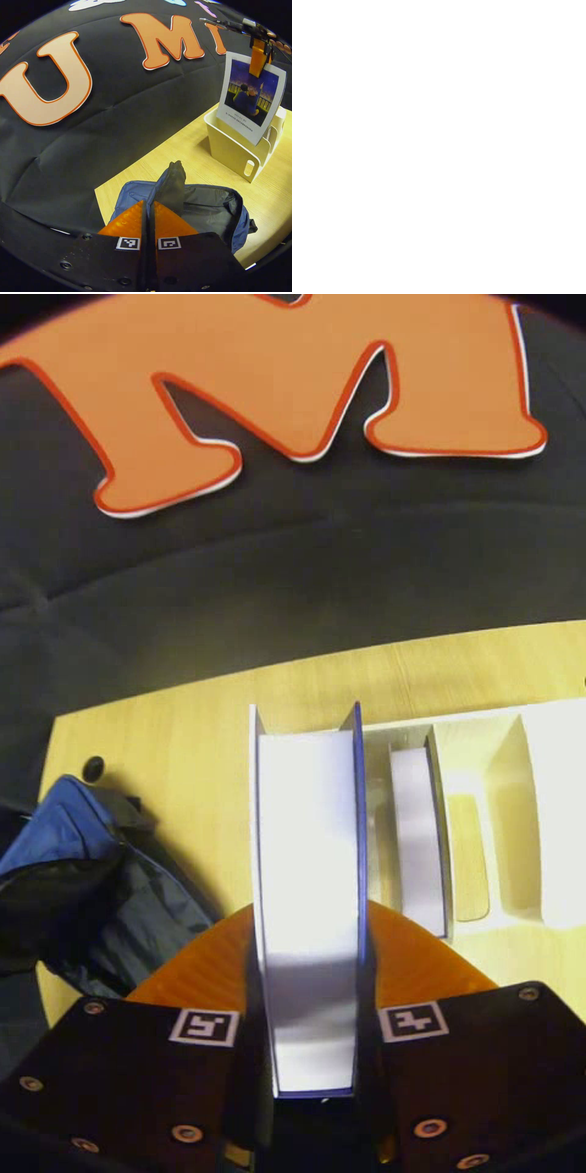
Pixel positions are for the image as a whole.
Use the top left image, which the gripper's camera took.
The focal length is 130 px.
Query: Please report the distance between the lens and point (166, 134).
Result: Around 63 cm.
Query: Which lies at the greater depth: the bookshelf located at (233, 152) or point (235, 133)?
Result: Point (235, 133).
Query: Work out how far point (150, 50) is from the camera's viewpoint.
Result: Around 32 cm.
